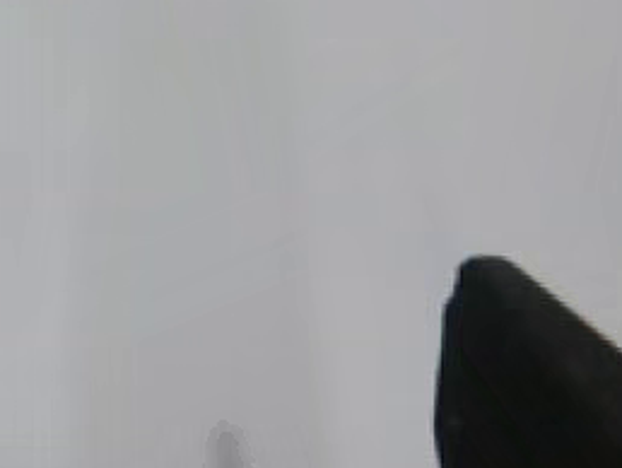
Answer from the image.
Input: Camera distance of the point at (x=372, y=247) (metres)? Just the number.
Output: 0.319
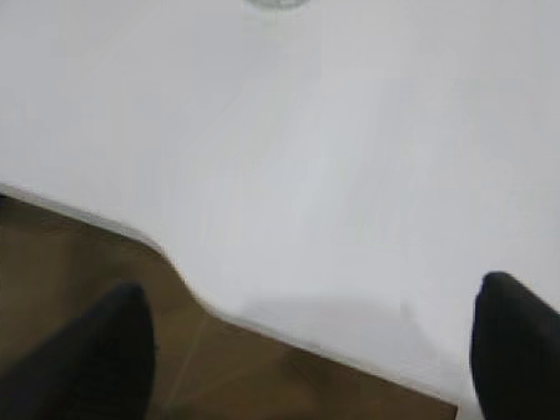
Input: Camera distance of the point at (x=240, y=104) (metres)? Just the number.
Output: 0.325
